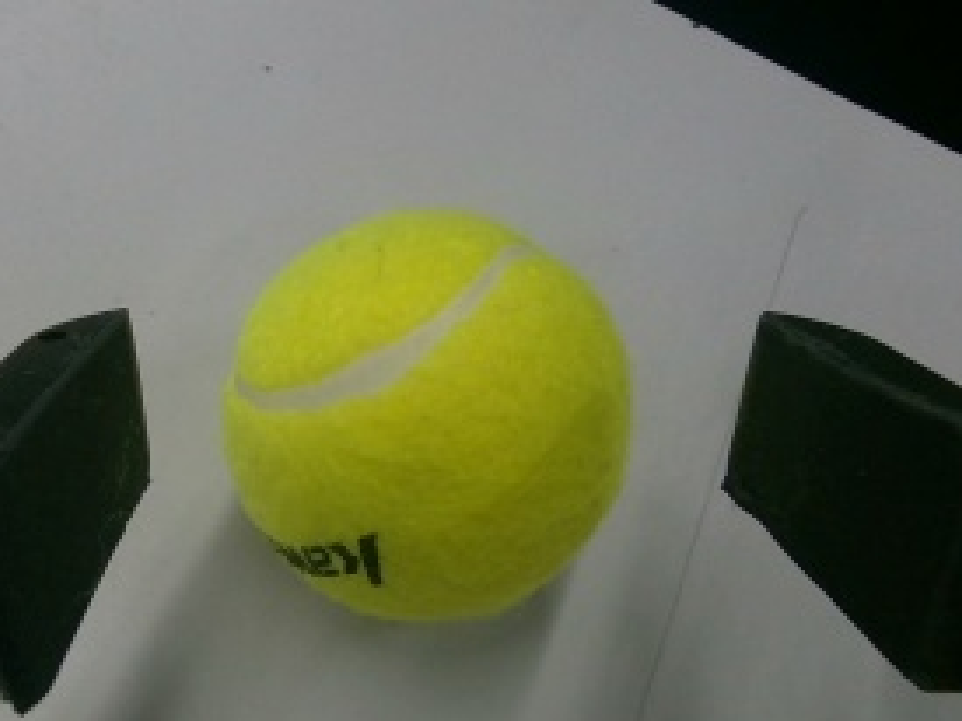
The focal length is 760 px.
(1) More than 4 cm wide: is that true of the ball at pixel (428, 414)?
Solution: Yes.
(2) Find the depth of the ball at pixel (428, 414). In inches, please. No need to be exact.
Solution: I'd estimate 4 in.
